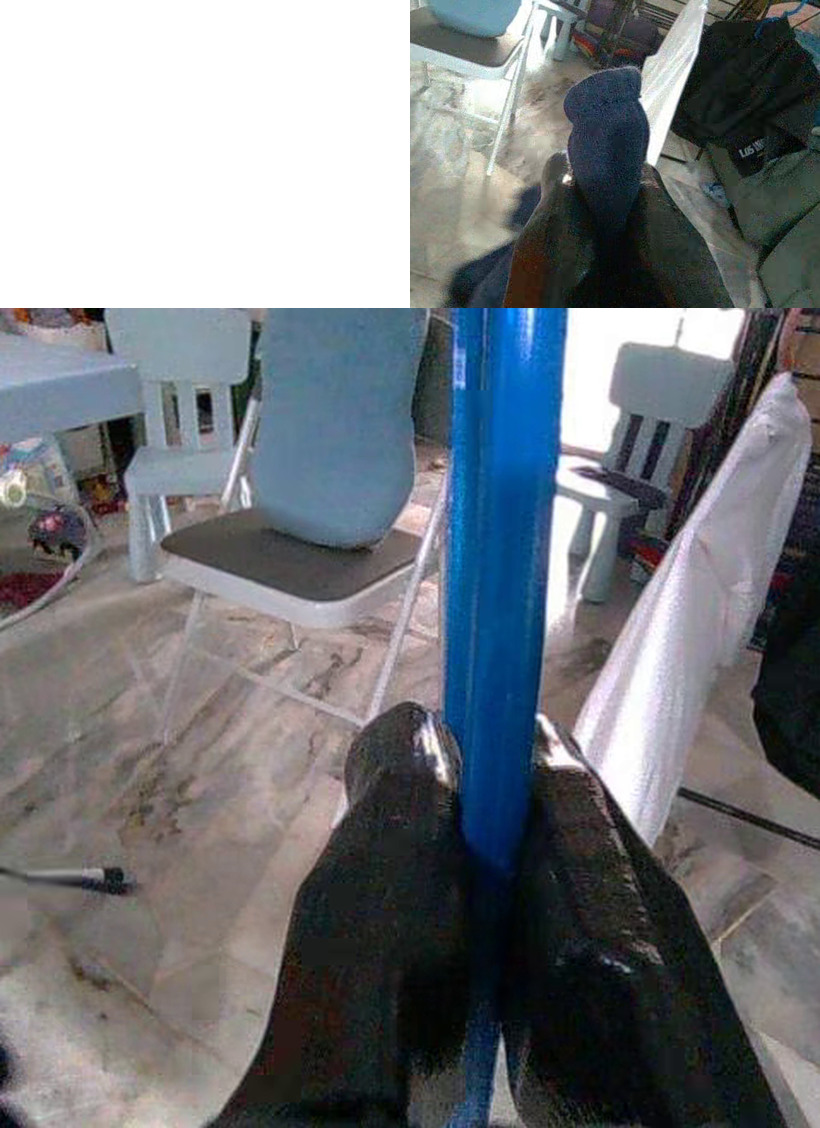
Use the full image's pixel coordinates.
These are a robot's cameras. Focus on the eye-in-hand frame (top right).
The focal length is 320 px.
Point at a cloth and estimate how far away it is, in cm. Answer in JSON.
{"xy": [608, 149], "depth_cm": 6.2}
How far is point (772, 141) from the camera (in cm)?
83.8
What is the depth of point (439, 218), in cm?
91.8
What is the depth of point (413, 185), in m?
0.960
